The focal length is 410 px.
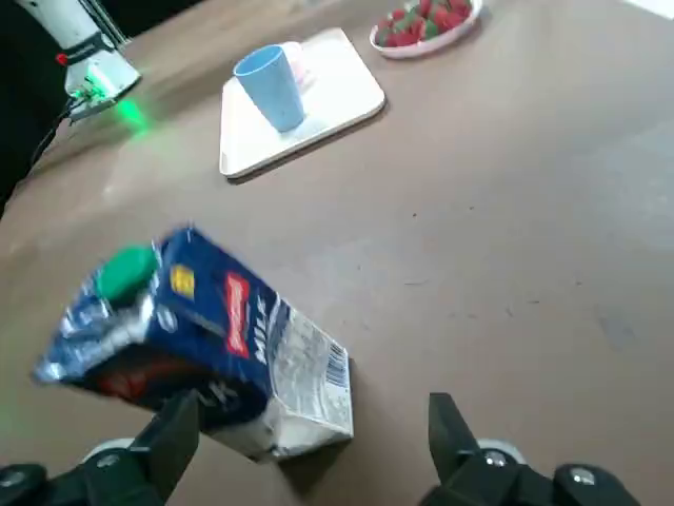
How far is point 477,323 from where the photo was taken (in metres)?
0.32

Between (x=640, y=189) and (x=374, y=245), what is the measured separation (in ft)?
0.77

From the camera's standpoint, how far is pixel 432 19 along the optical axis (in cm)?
62.8

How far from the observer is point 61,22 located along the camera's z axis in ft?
3.27

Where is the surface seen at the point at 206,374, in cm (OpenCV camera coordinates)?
(-6.0, 5.5, 18.5)

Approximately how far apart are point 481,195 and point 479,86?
7.93 inches

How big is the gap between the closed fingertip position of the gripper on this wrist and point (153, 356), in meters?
0.07

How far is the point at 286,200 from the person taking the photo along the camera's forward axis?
517mm

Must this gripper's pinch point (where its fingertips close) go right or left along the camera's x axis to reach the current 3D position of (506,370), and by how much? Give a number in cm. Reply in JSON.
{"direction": "right", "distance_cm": 12.7}

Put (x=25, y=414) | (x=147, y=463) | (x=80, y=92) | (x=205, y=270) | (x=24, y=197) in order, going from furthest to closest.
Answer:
(x=80, y=92) → (x=24, y=197) → (x=25, y=414) → (x=205, y=270) → (x=147, y=463)

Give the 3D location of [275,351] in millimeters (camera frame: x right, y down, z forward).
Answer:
(-37, 57, 242)

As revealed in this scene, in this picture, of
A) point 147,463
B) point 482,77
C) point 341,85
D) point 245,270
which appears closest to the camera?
point 147,463

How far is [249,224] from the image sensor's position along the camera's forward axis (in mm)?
516

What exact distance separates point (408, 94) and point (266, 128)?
0.752 ft

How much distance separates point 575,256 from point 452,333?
0.381 feet

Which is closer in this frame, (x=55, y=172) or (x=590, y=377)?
(x=590, y=377)

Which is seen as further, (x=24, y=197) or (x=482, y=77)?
(x=24, y=197)

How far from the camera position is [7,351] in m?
0.53

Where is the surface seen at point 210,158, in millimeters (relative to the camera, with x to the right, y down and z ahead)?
(-213, -159, 675)

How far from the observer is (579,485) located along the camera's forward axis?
86 mm

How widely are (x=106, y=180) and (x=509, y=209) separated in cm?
73.5

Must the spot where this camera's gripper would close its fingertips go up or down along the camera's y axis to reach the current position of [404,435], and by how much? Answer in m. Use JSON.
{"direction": "down", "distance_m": 0.073}

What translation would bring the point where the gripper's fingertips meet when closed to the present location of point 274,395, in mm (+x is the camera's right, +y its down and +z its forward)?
(-27, 24, 70)

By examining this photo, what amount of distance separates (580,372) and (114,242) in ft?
2.02

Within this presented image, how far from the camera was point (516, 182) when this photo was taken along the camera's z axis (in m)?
0.40

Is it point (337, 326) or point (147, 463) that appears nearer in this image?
point (147, 463)

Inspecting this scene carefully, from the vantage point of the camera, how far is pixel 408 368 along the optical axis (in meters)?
0.32
